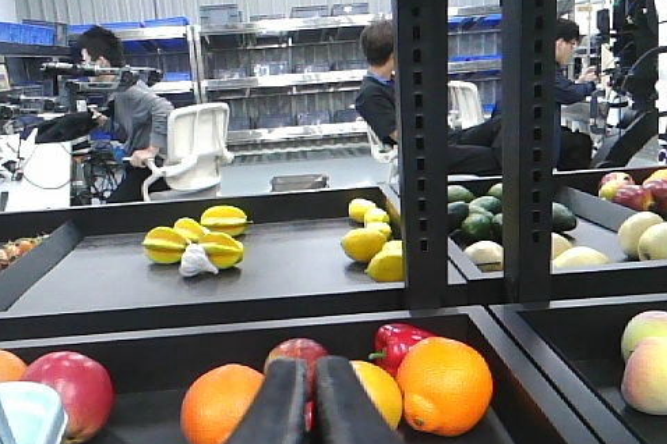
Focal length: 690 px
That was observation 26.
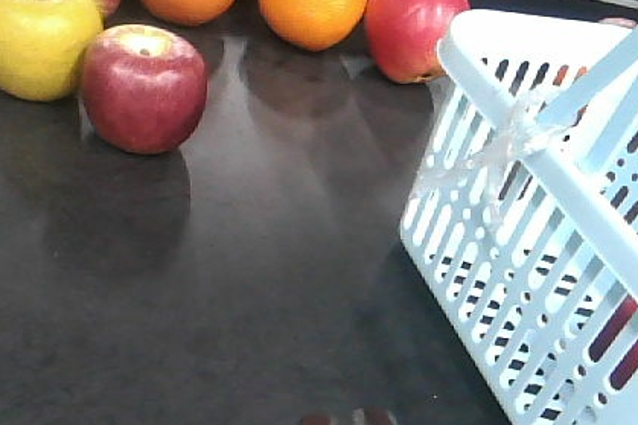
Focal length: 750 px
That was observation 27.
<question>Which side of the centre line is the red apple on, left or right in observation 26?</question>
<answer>left</answer>
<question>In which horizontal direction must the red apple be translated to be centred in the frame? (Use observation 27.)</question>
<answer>right</answer>
